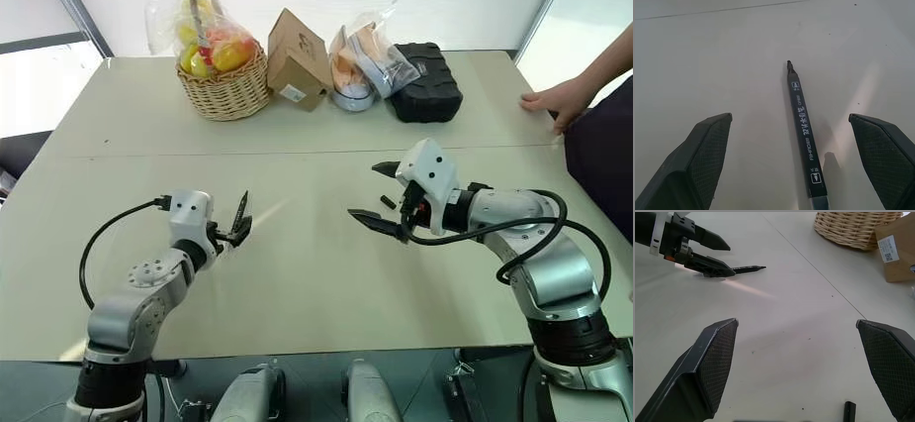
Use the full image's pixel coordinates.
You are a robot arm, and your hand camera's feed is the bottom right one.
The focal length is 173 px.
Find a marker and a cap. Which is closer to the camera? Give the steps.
Marker: at (750, 268), depth ~ 32.8 cm
Cap: at (849, 411), depth ~ 19.0 cm
Compare the depths: 19.0 < 32.8
Closer: cap
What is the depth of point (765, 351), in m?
0.229
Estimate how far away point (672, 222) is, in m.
0.228
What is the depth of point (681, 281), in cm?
28.6
